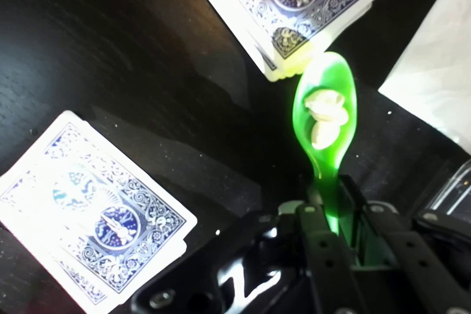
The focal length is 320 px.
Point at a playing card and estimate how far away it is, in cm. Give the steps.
Pixel: (96, 219)
Endpoints: (41, 263), (137, 167)
Apparent span = sqrt((137 - 41)^2 + (263 - 167)^2) = 136 px
True span: about 7.4 cm
Depth = focal length * true span / apparent span = 320 * 7.4 / 136 = 17.4 cm
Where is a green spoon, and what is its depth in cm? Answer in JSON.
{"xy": [326, 75], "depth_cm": 14.9}
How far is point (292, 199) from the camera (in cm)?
17.8
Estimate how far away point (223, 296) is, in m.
0.093
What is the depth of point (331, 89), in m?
0.149
